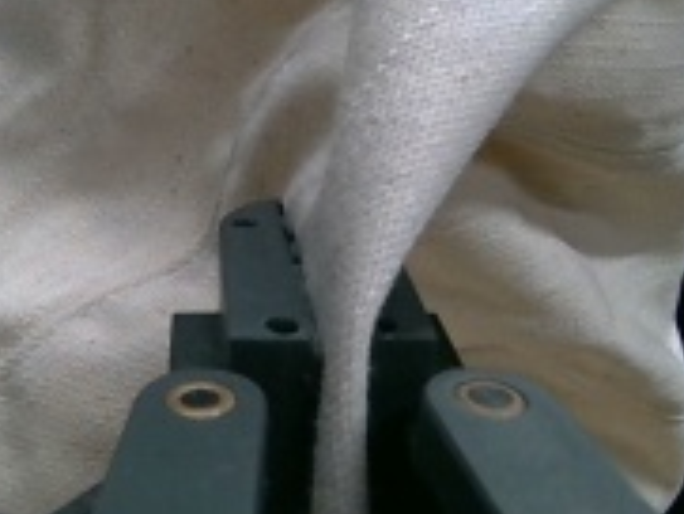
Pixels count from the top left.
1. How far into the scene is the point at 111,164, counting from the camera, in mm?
159
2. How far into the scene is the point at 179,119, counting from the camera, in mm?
161
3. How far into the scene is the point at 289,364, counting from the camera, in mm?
83
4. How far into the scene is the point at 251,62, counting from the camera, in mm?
162
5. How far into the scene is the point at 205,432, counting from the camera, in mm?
69
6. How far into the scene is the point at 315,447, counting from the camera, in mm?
85
